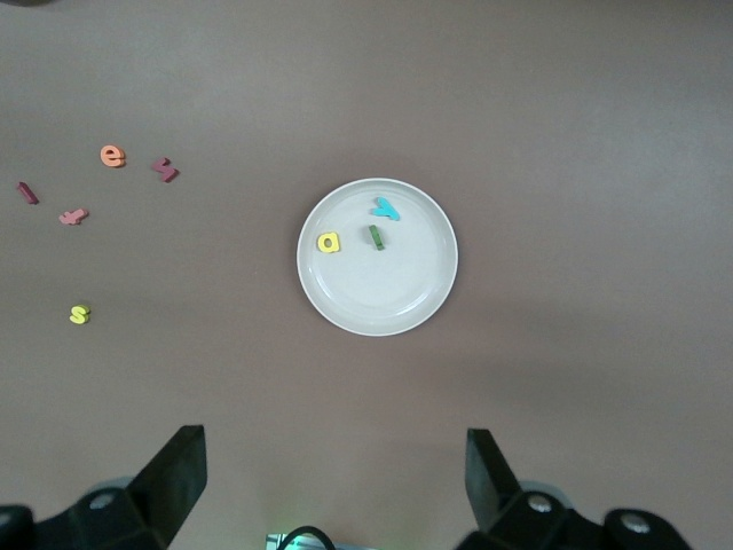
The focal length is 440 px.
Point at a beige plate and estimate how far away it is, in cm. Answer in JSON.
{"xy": [378, 291], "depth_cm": 57.7}
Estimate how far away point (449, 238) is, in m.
0.543
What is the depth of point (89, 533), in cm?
9.4
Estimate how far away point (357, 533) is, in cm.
66.1
